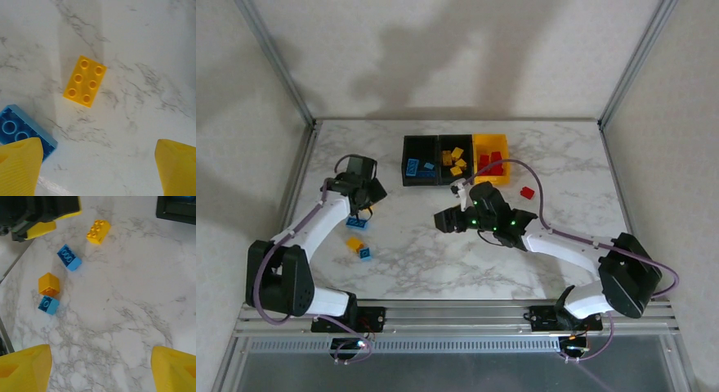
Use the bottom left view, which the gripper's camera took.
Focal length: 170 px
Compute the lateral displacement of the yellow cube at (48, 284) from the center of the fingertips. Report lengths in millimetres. Left 108 mm.
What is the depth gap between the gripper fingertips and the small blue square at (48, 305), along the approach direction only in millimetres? 226 mm.
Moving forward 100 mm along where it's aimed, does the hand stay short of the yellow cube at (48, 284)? Yes.
